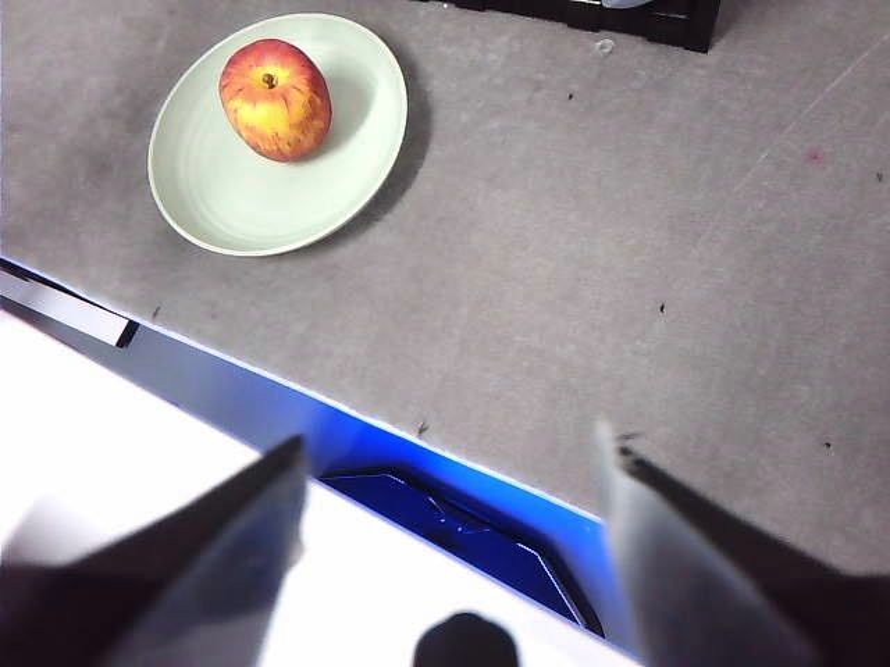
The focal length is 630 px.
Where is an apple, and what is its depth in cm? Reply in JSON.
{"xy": [273, 89], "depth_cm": 40.6}
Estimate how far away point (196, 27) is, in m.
0.530
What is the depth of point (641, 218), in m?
0.396
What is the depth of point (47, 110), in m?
0.537
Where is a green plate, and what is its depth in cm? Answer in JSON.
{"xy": [237, 202], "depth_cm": 45.9}
